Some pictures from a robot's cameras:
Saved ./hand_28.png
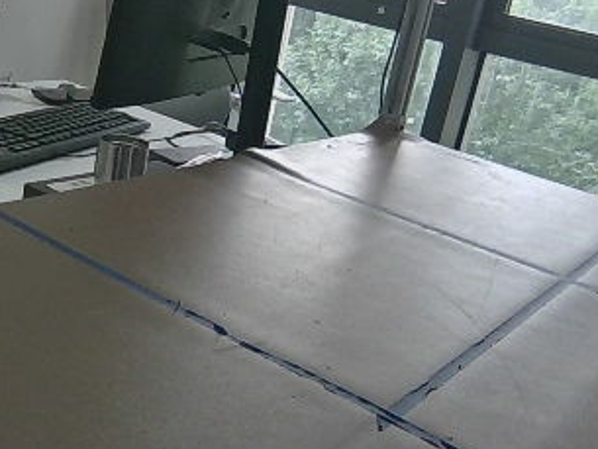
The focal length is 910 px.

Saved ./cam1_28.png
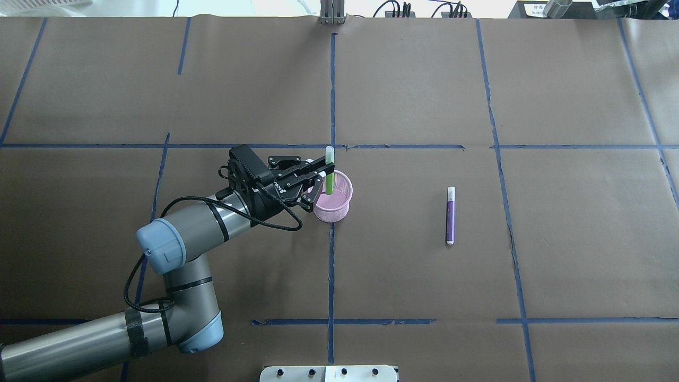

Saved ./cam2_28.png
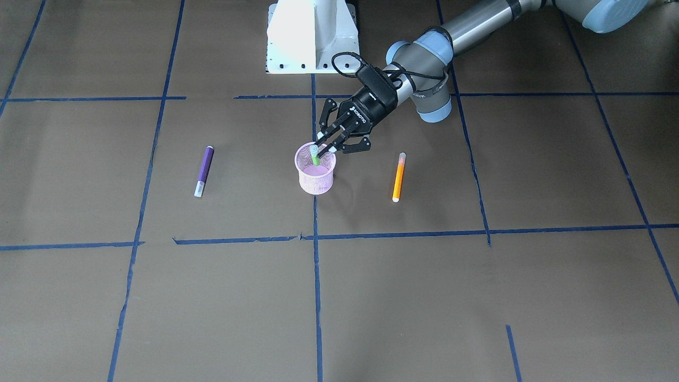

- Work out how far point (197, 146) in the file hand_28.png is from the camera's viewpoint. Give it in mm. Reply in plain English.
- Roughly 1431 millimeters from the viewpoint.
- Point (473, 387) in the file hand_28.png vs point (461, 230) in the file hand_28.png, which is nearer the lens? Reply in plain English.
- Point (473, 387) in the file hand_28.png sits closer.
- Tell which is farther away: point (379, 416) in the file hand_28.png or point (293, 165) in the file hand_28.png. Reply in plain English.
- Point (293, 165) in the file hand_28.png lies farther out.
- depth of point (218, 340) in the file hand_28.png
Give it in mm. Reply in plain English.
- Looks like 640 millimeters.
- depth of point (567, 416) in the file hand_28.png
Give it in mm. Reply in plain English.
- Estimated at 653 millimeters.
